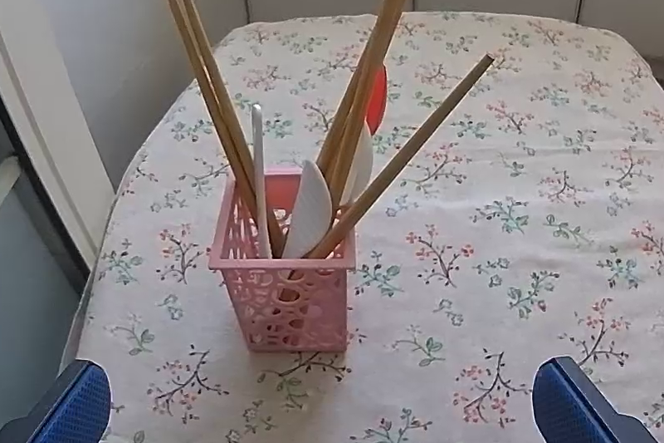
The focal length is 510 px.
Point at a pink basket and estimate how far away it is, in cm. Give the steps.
Location: (290, 305)
Edges: (209, 262), (347, 275)
Span in the image = sqrt((347 - 209)^2 + (275 - 262)^2) = 139 px
Actual span: about 7.5 cm
Distance = focal length * actual span / span in the image = 510 * 7.5 / 139 = 27.5 cm
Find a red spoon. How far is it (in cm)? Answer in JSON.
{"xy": [378, 91], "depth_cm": 28.8}
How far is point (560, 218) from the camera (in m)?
0.409
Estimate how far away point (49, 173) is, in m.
0.332
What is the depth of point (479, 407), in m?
0.302
